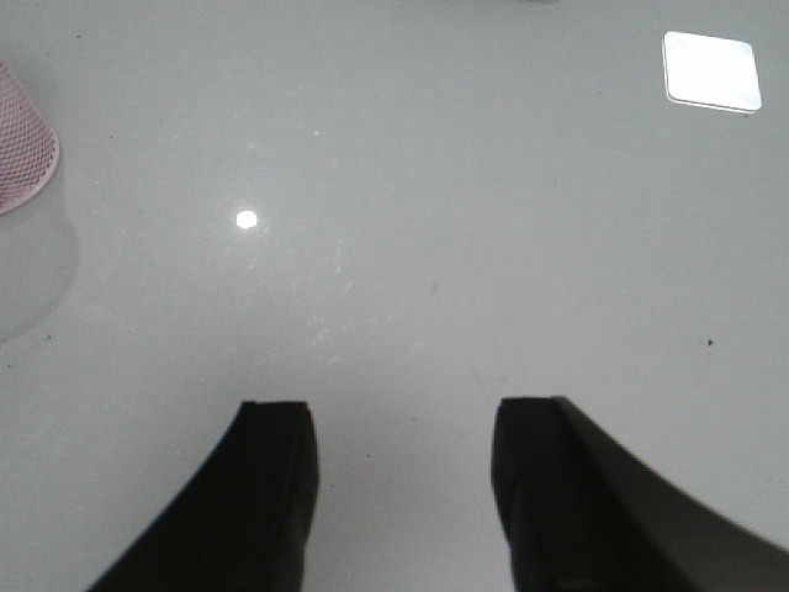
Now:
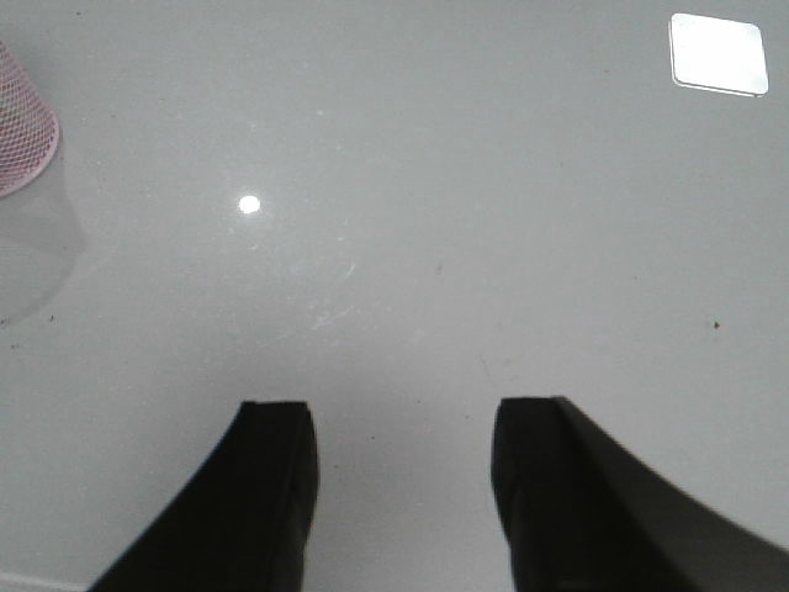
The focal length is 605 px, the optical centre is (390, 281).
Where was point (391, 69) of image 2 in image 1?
[387, 89]
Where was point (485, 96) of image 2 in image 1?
[480, 115]
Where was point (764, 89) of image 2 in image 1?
[758, 105]
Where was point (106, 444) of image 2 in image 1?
[101, 464]
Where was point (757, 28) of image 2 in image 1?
[749, 46]
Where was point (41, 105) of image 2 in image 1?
[40, 126]
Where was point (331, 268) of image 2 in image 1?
[327, 285]
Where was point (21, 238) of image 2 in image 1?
[19, 258]
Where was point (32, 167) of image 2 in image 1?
[32, 184]
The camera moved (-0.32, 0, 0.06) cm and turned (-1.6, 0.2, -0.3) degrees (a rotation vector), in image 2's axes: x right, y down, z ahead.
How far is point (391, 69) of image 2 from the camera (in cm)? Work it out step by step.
Match in image 1: (387, 89)
Lens distortion: small
Without the rotation = (387, 89) rotated by (1.6, -0.2, 0.3) degrees = (386, 70)
Disparity in x = 386 - 391 = -5 px, too small to triangulate
Estimated depth ≈ 39.1 cm
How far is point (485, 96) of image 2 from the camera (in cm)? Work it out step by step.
Match in image 1: (480, 115)
Lens distortion: small
Without the rotation = (480, 115) rotated by (1.6, -0.2, 0.3) degrees = (479, 97)
Disparity in x = 479 - 485 = -6 px, too small to triangulate
Estimated depth ≈ 38.5 cm
